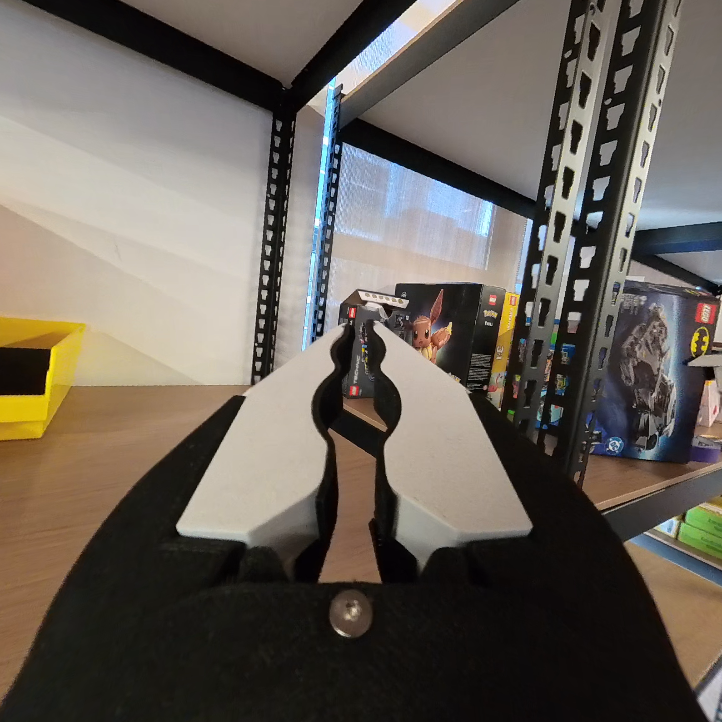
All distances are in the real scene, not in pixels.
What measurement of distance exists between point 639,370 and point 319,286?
0.610 m

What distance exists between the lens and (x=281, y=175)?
728 mm

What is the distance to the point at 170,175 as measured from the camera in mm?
650

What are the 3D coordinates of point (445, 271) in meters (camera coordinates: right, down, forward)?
(0.248, -0.263, 1.073)

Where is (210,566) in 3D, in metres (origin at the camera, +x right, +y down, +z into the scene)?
(-0.024, 0.033, 0.059)

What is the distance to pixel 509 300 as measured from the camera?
0.786 m

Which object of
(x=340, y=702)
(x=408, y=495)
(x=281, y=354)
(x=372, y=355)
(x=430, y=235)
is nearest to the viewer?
(x=340, y=702)

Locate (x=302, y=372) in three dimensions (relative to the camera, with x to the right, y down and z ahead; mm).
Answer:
(-17, 3, 104)

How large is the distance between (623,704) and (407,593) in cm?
2.7

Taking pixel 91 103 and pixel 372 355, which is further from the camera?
pixel 91 103

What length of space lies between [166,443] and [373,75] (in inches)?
26.89

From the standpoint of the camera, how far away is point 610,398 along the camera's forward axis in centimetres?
57.5

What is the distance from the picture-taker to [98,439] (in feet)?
1.372

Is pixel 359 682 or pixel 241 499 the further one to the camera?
pixel 241 499

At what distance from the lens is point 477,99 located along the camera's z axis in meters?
0.643

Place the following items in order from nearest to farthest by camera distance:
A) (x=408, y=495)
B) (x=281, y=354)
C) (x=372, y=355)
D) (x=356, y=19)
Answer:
1. (x=408, y=495)
2. (x=372, y=355)
3. (x=356, y=19)
4. (x=281, y=354)

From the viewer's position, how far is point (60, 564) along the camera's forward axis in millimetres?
230

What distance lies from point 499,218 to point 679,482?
867 mm

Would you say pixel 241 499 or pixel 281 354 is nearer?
pixel 241 499

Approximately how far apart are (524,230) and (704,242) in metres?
0.600

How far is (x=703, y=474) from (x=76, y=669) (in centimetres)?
80.4

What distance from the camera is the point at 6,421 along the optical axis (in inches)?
14.70

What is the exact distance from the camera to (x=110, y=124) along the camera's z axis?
1.948ft
